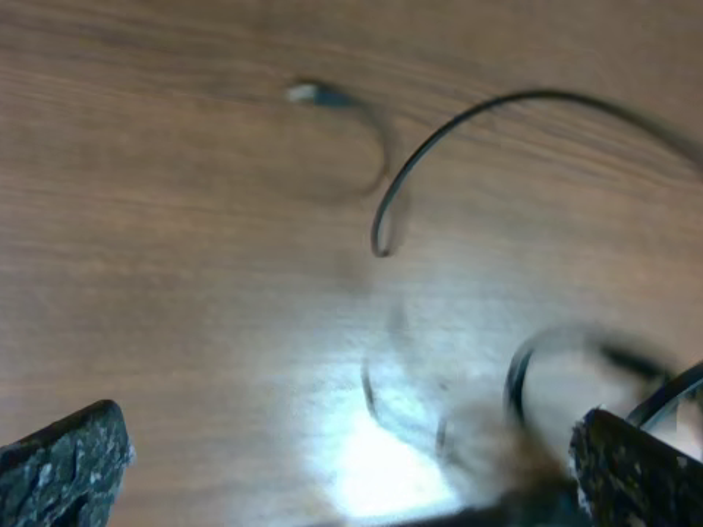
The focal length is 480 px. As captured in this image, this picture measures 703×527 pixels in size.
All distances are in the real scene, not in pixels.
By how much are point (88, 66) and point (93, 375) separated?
163mm

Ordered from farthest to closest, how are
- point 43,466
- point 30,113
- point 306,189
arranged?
1. point 306,189
2. point 30,113
3. point 43,466

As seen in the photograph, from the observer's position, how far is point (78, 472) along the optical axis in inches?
3.11

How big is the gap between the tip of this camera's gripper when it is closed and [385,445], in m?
0.29

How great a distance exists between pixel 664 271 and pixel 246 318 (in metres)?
0.39

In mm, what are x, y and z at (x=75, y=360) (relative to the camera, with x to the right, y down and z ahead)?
(-151, 53, 262)

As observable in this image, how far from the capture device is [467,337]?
369mm

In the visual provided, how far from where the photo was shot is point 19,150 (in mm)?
226

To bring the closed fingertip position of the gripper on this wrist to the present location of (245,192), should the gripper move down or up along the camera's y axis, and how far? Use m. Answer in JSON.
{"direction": "up", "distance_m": 0.074}

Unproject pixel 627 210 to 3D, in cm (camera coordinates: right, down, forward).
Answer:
(23.6, -4.6, 39.8)

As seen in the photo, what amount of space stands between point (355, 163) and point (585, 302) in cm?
25.3

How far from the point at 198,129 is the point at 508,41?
0.21 m

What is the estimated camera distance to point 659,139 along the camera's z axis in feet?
1.28

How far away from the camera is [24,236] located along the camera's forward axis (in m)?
0.24

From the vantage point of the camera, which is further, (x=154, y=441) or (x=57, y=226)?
(x=154, y=441)

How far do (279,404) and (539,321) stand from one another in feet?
0.74

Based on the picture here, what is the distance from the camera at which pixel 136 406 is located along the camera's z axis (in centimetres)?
28.2

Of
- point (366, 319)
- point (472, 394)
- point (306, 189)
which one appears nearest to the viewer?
point (306, 189)

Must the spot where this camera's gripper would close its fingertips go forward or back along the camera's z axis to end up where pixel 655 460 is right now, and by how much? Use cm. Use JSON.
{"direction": "back", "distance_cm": 2.2}

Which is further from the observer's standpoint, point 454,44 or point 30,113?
point 454,44

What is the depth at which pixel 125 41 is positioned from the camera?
0.23m

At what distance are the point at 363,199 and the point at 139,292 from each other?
0.14 metres

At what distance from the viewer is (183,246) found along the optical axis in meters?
0.27

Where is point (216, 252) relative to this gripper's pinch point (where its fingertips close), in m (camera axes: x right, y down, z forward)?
(-0.079, -0.040, 0.180)

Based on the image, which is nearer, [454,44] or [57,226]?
[57,226]

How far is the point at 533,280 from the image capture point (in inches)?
14.91

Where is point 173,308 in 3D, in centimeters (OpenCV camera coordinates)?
(-10.2, 2.6, 27.5)
